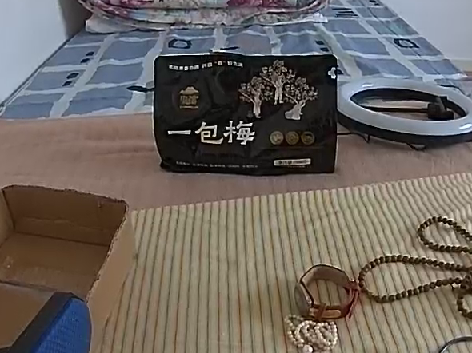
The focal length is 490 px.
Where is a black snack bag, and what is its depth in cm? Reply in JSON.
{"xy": [227, 113], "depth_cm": 62.2}
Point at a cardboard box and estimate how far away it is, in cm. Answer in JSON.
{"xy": [31, 242], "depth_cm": 48.2}
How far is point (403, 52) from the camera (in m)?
1.188
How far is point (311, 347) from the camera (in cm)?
39.6
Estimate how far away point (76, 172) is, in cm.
63.1
